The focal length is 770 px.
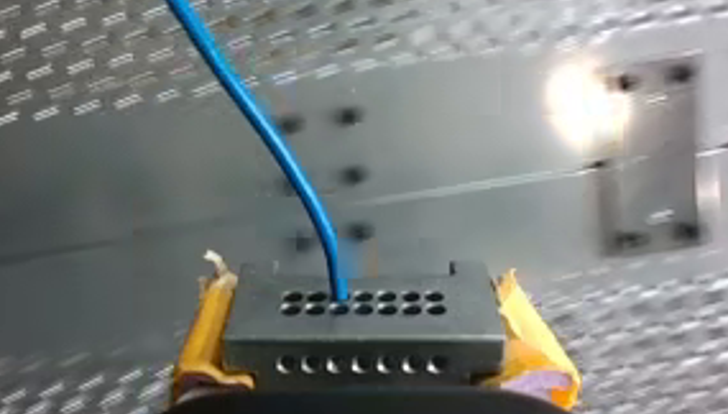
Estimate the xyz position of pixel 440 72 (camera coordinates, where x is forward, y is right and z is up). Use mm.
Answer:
(392, 39, 68)

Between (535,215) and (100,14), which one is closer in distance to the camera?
(100,14)

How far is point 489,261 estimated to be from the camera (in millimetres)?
408

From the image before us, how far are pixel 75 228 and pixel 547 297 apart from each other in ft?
0.818

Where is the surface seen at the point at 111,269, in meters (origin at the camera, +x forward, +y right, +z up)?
(0.396, -0.131, -0.032)

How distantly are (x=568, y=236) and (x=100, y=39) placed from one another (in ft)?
0.852

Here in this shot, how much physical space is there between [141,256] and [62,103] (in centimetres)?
8.7

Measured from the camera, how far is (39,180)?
38.7cm

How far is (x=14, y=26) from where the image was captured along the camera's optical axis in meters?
0.376

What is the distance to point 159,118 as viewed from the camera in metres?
0.387

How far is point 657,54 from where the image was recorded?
397 millimetres

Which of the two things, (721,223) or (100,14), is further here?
(721,223)

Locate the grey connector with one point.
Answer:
(364,318)

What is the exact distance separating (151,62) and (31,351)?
0.162 meters

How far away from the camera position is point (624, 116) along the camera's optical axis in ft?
1.310

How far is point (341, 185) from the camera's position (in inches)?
15.63

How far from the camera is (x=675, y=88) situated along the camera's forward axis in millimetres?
396
